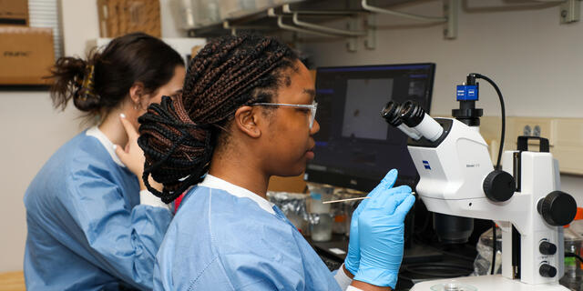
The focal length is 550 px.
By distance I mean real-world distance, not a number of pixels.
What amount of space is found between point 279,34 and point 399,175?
1.52m

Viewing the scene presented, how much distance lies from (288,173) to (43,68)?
217 cm

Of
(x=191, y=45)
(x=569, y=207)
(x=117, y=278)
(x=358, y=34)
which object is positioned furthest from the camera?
(x=191, y=45)

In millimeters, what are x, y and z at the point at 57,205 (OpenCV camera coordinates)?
(-647, 168, 1517)

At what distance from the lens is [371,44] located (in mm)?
2127

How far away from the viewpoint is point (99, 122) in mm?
1777

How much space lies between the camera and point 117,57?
168 centimetres

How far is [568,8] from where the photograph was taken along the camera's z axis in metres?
1.37

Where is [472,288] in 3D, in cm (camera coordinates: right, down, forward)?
(34, 27, 102)

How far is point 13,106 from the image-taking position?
2824mm

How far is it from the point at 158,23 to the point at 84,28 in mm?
388

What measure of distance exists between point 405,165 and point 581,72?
1.63 ft

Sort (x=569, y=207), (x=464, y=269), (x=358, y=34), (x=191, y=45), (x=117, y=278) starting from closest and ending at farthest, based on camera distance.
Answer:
(x=569, y=207)
(x=464, y=269)
(x=117, y=278)
(x=358, y=34)
(x=191, y=45)

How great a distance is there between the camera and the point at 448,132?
3.13 feet

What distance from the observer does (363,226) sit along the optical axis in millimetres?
982

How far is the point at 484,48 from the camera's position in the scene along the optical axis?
166 cm

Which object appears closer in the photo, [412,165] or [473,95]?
[473,95]

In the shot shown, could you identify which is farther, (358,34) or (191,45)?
(191,45)

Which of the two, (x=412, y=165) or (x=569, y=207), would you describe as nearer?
(x=569, y=207)

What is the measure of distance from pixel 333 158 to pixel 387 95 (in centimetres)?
29

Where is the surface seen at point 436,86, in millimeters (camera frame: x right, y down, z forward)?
(496, -201, 1869)

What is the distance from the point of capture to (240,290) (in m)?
0.81

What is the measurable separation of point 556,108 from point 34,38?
2353mm
